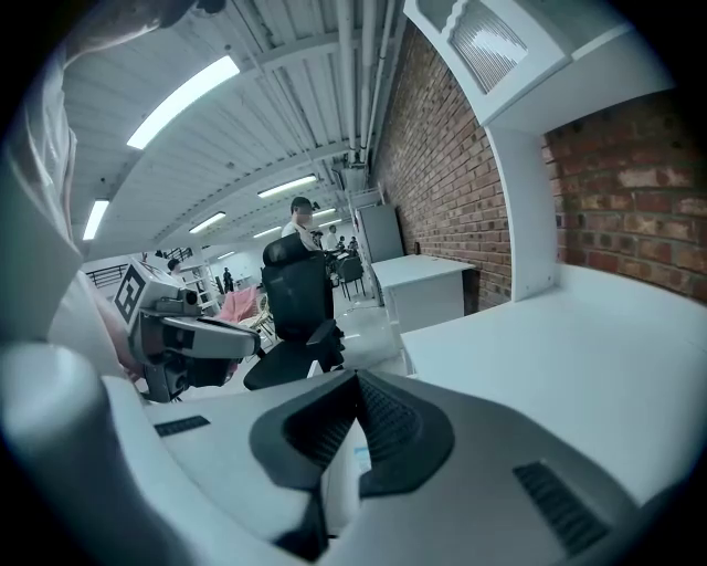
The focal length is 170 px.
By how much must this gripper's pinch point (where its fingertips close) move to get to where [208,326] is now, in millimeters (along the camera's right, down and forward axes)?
(-143, -14, 26)

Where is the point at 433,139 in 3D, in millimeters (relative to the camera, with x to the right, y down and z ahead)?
(551, -1069, 911)

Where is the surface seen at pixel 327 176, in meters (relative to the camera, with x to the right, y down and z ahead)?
(-0.712, -2.648, 3.513)

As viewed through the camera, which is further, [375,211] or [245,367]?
[375,211]

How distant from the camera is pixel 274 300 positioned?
3.658ft

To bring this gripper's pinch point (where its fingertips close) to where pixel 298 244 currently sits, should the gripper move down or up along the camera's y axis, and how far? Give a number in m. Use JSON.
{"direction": "up", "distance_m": 0.322}

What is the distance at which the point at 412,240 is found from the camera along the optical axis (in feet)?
6.87

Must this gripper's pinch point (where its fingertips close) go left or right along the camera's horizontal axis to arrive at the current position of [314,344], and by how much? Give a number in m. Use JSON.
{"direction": "left", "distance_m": 0.178}

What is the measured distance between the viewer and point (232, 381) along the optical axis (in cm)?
148.3

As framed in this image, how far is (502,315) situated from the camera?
0.36m

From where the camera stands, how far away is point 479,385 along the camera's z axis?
0.21 meters

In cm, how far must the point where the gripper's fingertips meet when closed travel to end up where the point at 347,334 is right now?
203.1

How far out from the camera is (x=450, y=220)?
1115 mm

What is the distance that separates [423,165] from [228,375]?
171.6 centimetres

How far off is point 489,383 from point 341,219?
4.28 m

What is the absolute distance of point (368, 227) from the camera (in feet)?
7.74

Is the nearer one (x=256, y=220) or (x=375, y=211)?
(x=375, y=211)

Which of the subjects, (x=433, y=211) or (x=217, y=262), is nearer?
(x=433, y=211)

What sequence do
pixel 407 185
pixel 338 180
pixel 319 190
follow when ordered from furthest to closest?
1. pixel 319 190
2. pixel 338 180
3. pixel 407 185

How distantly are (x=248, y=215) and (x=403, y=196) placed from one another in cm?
427.2

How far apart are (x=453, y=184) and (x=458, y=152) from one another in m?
0.22

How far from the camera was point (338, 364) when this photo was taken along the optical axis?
0.89m

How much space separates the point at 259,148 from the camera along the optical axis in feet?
6.47

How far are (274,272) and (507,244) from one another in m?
1.41

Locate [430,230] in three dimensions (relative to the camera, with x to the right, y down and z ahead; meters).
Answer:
(0.712, -0.557, 1.508)

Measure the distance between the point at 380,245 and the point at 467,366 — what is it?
2.29m

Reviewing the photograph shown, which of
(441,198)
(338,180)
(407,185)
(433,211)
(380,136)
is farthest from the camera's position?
(338,180)
